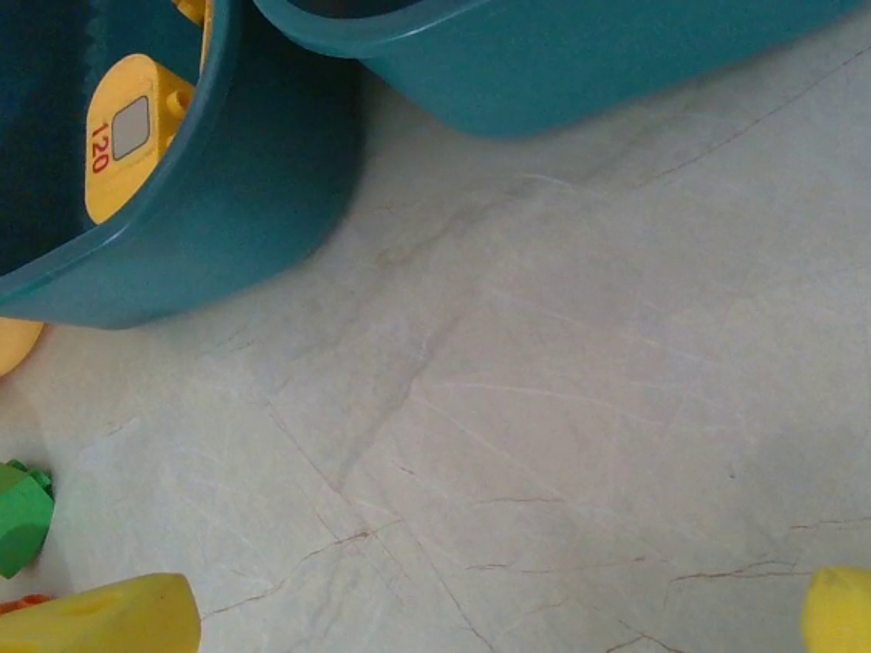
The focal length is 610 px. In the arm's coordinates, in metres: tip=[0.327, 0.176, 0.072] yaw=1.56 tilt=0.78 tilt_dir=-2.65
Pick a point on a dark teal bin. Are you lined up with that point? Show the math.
Dark teal bin: at (497, 65)
Where the gripper would land if it went straight down: (605, 564)
Gap right in the picture: about -0.005 m
Gap up in the picture: about 0.106 m
Picture right, in the arm's axes = (cos(yaw), sin(yaw)) = (cos(1.56), sin(1.56)) = (0.011, 1.000)
Picture up, in the arm's axes = (-sin(yaw), cos(yaw)) = (-1.000, 0.011)
Move = gap right * picture right + gap up * picture up = -0.005 * (0.011, 1.000) + 0.106 * (-1.000, 0.011) = (-0.106, -0.004) m
New position = tip + move = (0.327, 0.176) + (-0.106, -0.004) = (0.221, 0.172) m
Distance to move = sqrt((-0.106)^2 + (-0.004)^2) = 0.106 m
Lined up (within 0.02 m)? 0.106 >= 0.02, so no
